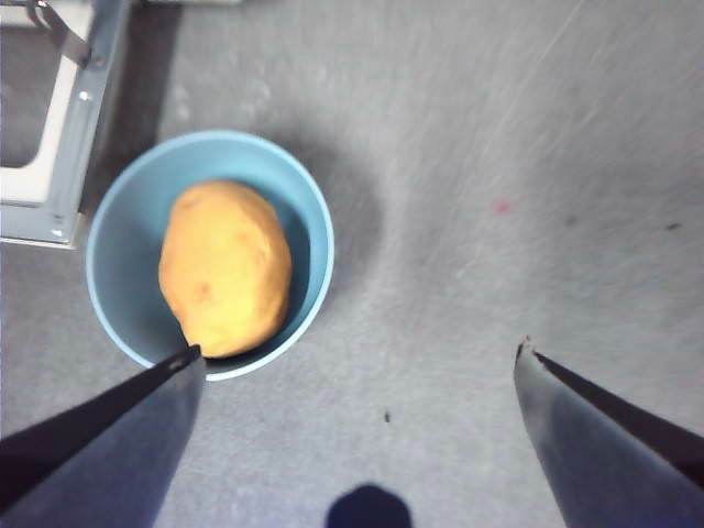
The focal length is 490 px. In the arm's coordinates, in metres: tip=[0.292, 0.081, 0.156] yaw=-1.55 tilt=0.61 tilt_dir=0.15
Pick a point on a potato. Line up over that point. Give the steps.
Potato: pixel (226, 267)
Where the gripper would land: (382, 370)
Offset right in the picture ≈ -0.071 m
Offset up in the picture ≈ 0.045 m
Picture right, in the arm's axes = (cos(yaw), sin(yaw)) = (cos(-1.55), sin(-1.55)) = (0.021, -1.000)
Picture up, in the arm's axes = (-sin(yaw), cos(yaw)) = (1.000, 0.021)
Move = offset right × picture right + offset up × picture up = -0.071 × (0.021, -1.000) + 0.045 × (1.000, 0.021) = (0.044, 0.072) m
Goal = tip + move = (0.292, 0.081) + (0.044, 0.072) = (0.336, 0.153) m
Length of the move = √(0.044² + 0.072²) = 0.084 m
Lined up before moving (within 0.02 m)? 0.084 ≥ 0.02, so no
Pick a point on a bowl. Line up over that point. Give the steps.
Bowl: pixel (123, 256)
Where the gripper would land: (382, 370)
Offset right in the picture ≈ -0.133 m
Offset up in the picture ≈ 0.057 m
Picture right, in the arm's axes = (cos(yaw), sin(yaw)) = (cos(-1.55), sin(-1.55)) = (0.021, -1.000)
Picture up, in the arm's axes = (-sin(yaw), cos(yaw)) = (1.000, 0.021)
Move = offset right × picture right + offset up × picture up = -0.133 × (0.021, -1.000) + 0.057 × (1.000, 0.021) = (0.054, 0.134) m
Goal = tip + move = (0.292, 0.081) + (0.054, 0.134) = (0.346, 0.215) m
Length of the move = √(0.054² + 0.134²) = 0.144 m
Lined up before moving (within 0.02 m)? 0.144 ≥ 0.02, so no
